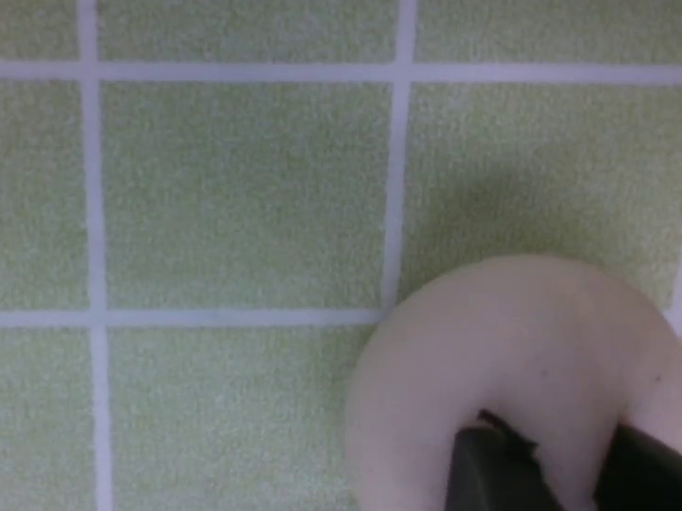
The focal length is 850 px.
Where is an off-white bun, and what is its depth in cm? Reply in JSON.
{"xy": [527, 337], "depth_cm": 11.0}
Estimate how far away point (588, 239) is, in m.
0.137
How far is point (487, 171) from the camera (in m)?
0.133
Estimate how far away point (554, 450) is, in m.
0.108
